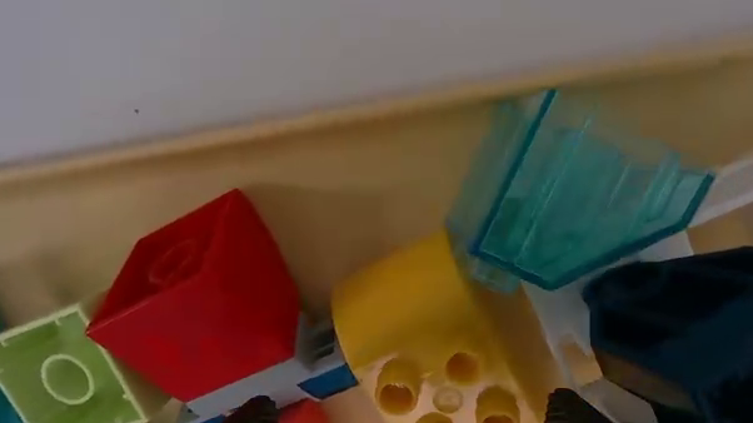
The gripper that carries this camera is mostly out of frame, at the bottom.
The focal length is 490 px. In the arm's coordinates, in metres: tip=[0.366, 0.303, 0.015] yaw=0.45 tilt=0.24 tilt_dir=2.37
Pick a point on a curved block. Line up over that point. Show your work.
Curved block: pixel (399, 300)
Spot straight below the gripper: (418, 383)
Offset right in the picture ≈ -0.005 m
Offset up in the picture ≈ 0.018 m
Picture right, in the arm's axes = (cos(yaw), sin(yaw)) = (cos(0.45), sin(0.45)) = (0.900, 0.435)
Picture up, in the arm's axes = (-sin(yaw), cos(yaw)) = (-0.435, 0.900)
Move = offset right · picture right + offset up · picture up = -0.005 · (0.900, 0.435) + 0.018 · (-0.435, 0.900) = (-0.012, 0.014) m
Goal = tip + move = (0.366, 0.303) + (-0.012, 0.014) = (0.354, 0.317) m
Length of the move = √((-0.012)² + 0.014²) = 0.018 m
Lined up before the move (within 0.02 m)? 0.018 < 0.02, so yes
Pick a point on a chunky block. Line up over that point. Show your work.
Chunky block: pixel (205, 307)
Spot straight below the gripper: (418, 383)
Offset right in the picture ≈ -0.043 m
Offset up in the picture ≈ 0.020 m
Picture right, in the arm's axes = (cos(yaw), sin(yaw)) = (cos(0.45), sin(0.45)) = (0.900, 0.435)
Picture up, in the arm's axes = (-sin(yaw), cos(yaw)) = (-0.435, 0.900)
Move = offset right · picture right + offset up · picture up = -0.043 · (0.900, 0.435) + 0.020 · (-0.435, 0.900) = (-0.047, -0.001) m
Goal = tip + move = (0.366, 0.303) + (-0.047, -0.001) = (0.319, 0.302) m
Length of the move = √((-0.047)² + (-0.001)²) = 0.047 m
Lined up before the move (within 0.02 m)? 0.047 ≥ 0.02, so no
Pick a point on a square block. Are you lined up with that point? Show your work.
Square block: pixel (68, 377)
Spot straight below the gripper: (418, 383)
Offset right in the picture ≈ -0.086 m
Offset up in the picture ≈ -0.003 m
Picture right, in the arm's axes = (cos(yaw), sin(yaw)) = (cos(0.45), sin(0.45)) = (0.900, 0.435)
Picture up, in the arm's axes = (-sin(yaw), cos(yaw)) = (-0.435, 0.900)
Move = offset right · picture right + offset up · picture up = -0.086 · (0.900, 0.435) + (-0.003) · (-0.435, 0.900) = (-0.076, -0.040) m
Goal = tip + move = (0.366, 0.303) + (-0.076, -0.040) = (0.290, 0.263) m
Length of the move = √((-0.076)² + (-0.040)²) = 0.086 m
Lined up (within 0.02 m)? 0.086 ≥ 0.02, so no
